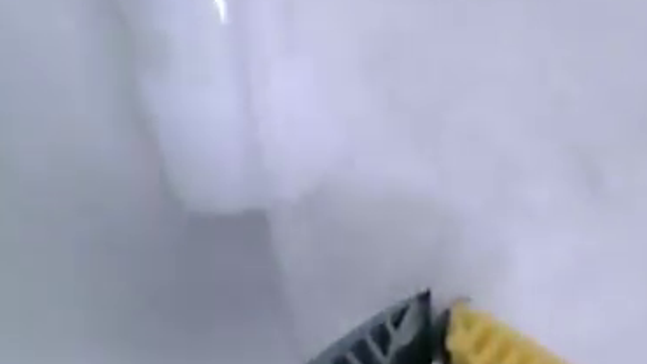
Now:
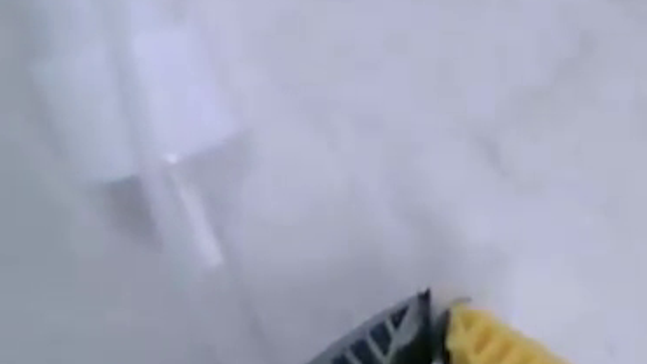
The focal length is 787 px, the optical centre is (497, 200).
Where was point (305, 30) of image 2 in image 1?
[409, 38]
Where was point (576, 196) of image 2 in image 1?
out of view
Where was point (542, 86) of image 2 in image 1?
[645, 111]
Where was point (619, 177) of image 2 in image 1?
out of view
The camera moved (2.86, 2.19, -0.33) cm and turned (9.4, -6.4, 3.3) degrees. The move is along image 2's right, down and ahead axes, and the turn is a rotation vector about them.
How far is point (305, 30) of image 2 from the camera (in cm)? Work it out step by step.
In image 1: (409, 38)
Lens distortion: small
Corrected for the turn = (409, 38) rotated by (-9.4, 6.4, -3.3) degrees = (493, 173)
Disparity in x = 493 - 305 = 188 px
Pixels from centre = 493 - 497 = -4 px
Depth = (focal length * move right - pixels from centre * move ahead) / disparity = (787 * 2.86 - (-4) * (-0.33)) / 188 = (2250.82 - 1.32) / 188 = 2249.5 / 188 = 12.0 cm
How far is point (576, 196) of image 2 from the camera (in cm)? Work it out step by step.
In image 1: out of view, so can't triangulate
Depth by eye ≈ 12.7 cm
